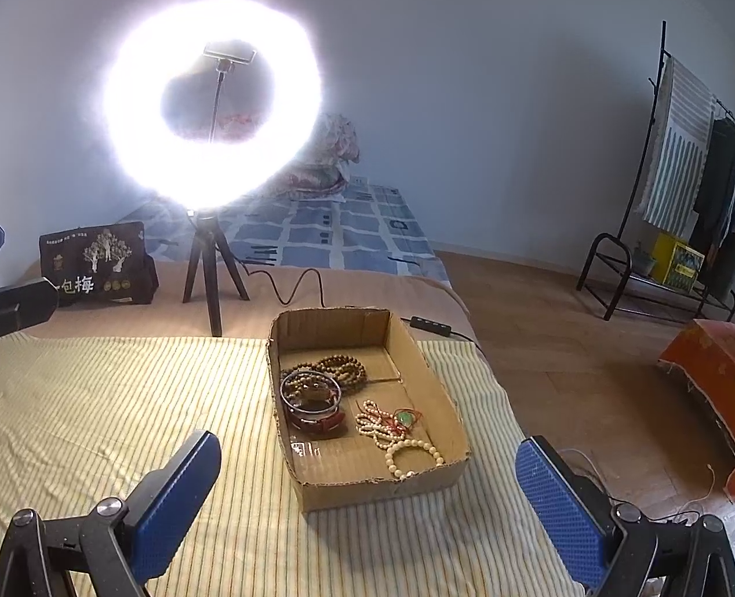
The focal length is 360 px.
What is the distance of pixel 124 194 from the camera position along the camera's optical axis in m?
0.989

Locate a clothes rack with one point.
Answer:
(698, 187)

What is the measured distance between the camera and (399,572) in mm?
245

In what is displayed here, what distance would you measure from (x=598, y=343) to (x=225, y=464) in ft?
5.009

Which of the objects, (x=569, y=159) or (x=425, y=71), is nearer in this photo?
(x=425, y=71)

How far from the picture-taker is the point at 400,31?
4.392 ft

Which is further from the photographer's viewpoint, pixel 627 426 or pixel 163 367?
pixel 627 426

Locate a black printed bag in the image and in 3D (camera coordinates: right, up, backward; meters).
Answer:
[98, 262], at (-0.466, 0.073, -0.492)

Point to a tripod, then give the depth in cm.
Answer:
[209,259], 49.4 cm

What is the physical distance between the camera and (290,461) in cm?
29.4

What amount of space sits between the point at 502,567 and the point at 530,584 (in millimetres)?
36

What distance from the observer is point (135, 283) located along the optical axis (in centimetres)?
52.4

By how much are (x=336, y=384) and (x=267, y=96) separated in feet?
1.248

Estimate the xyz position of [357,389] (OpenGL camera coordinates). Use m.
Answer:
(-0.013, -0.115, -0.442)

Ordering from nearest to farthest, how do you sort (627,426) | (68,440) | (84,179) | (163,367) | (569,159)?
(68,440)
(163,367)
(84,179)
(627,426)
(569,159)

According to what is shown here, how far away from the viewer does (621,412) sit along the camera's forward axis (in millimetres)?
941

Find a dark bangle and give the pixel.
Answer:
(311, 399)

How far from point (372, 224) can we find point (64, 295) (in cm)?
89.0

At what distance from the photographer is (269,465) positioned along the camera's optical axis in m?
0.329

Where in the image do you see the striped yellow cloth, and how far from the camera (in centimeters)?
(101, 419), 32.2 centimeters

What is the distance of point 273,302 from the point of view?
611 millimetres

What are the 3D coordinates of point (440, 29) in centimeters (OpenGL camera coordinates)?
(34.6, 129.9, -133.0)

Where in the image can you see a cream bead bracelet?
[414,455]
